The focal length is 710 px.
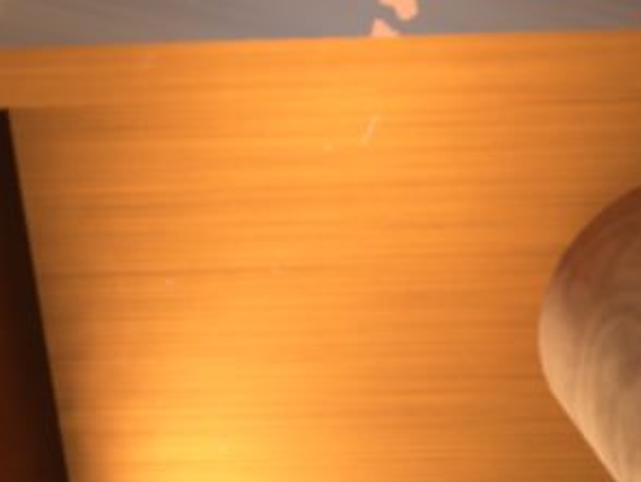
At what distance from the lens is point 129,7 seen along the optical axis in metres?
0.085

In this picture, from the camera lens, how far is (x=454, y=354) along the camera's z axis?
93 mm

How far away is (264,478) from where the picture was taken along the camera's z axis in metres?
0.097

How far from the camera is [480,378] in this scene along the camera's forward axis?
93 mm

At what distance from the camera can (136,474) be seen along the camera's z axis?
0.096m

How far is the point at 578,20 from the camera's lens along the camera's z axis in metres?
0.086

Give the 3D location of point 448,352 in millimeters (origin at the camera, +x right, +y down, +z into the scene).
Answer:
(17, 15, 92)

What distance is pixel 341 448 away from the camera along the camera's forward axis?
96mm

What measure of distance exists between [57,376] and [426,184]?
0.054m

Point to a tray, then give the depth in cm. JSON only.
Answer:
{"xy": [343, 411], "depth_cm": 9.4}

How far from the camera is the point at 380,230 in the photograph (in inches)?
3.48

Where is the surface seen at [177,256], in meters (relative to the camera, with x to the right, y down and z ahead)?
(-0.018, 0.002, 0.089)
